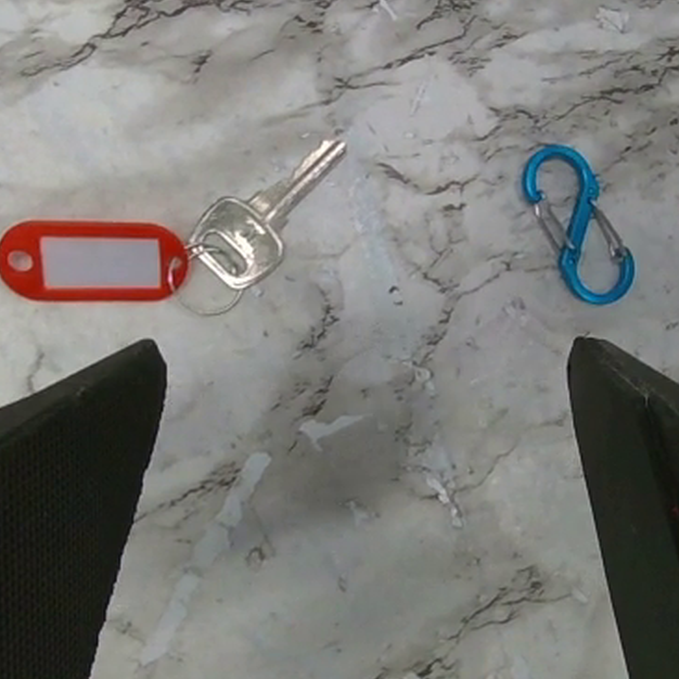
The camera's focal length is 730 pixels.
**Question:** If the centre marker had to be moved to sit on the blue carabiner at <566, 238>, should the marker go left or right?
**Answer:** right

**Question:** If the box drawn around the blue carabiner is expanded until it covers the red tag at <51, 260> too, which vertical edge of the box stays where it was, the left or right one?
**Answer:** right

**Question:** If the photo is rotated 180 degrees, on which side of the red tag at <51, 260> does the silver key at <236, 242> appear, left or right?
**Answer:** left

